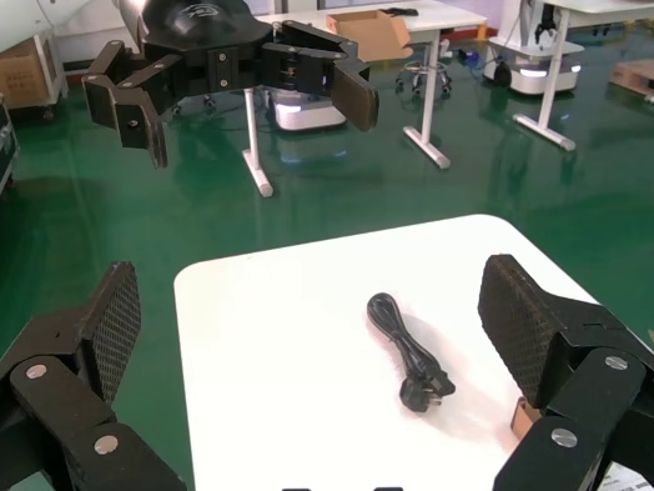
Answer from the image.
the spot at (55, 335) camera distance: 10.6 cm
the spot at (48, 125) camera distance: 318.8 cm
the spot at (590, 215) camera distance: 227.3 cm
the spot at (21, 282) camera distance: 191.7 cm
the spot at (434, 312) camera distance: 80.7 cm
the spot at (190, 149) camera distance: 290.9 cm
